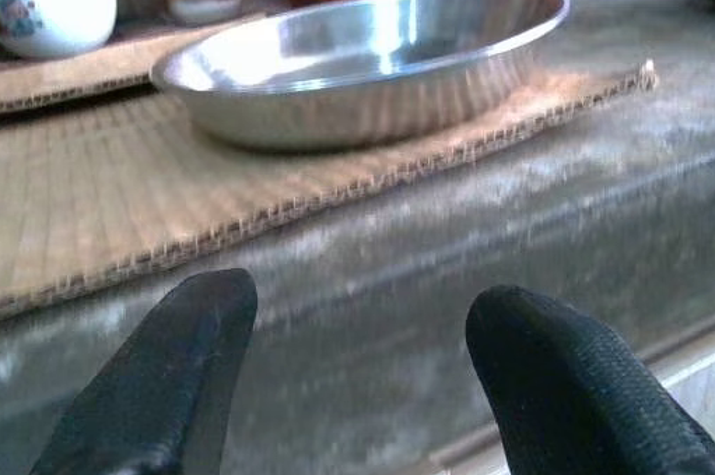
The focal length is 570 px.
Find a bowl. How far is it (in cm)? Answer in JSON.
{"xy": [424, 46], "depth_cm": 27.4}
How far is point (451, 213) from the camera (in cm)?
16.2
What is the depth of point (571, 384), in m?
0.068
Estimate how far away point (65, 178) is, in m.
0.218
